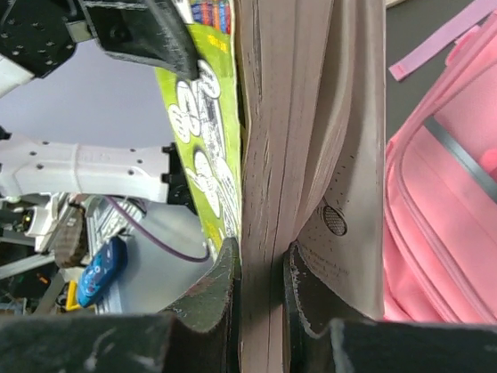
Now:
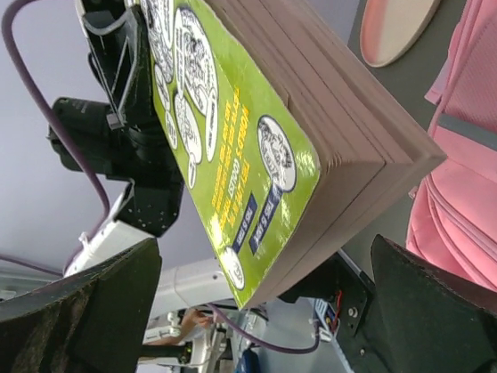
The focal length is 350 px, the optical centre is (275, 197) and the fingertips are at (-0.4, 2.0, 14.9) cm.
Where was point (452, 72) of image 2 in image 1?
[449, 88]
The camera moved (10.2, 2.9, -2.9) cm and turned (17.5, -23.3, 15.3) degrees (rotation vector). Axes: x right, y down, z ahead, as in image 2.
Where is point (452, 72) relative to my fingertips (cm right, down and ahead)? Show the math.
Match in image 1: (449, 88)
Lens distortion: small
Corrected for the turn = (449, 88) rotated by (-17.5, 23.3, -15.3) degrees = (623, 108)
Disparity in x = 623 - 452 = 171 px
Pixels from centre = 623 - 275 = 348 px
Depth = (focal length × move right - pixels from centre × move ahead) / disparity = (350 × 10.2 - 348 × (-2.9)) / 171 = (3570 - (-1009.2)) / 171 = 4579.2 / 171 = 26.8 cm
Right of the camera = (x - centre x) × depth / focal length = (452 - 275) × 26.8 / 350 = 13.6 cm
Down from the camera = (y - centre y) × depth / focal length = (72 - 197) × 26.8 / 350 = -9.6 cm
Offset = (right, down, depth) - fingertips = (13.6, -9.6, 26.8) - (-0.4, 2.0, 14.9) = (14.0, -11.6, 11.9) cm
Between the fingers? no
